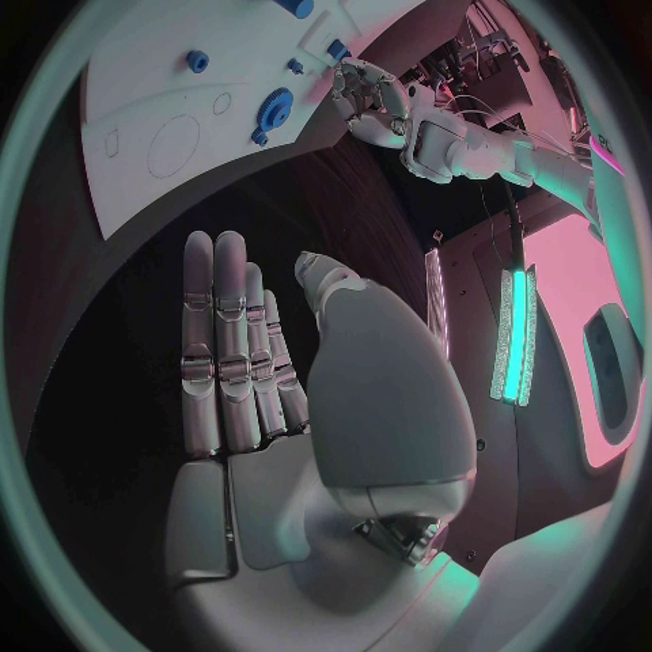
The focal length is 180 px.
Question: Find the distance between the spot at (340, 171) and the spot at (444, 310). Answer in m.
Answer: Around 1.674 meters.

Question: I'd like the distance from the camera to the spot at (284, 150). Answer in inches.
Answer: Around 13.6 inches.

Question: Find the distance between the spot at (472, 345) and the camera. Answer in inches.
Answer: Around 55.5 inches.

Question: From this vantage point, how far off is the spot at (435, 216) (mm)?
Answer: Around 2275 millimeters.

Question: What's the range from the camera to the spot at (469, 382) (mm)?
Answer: Around 1276 millimeters.

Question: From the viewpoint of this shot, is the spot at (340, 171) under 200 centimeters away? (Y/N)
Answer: Y.

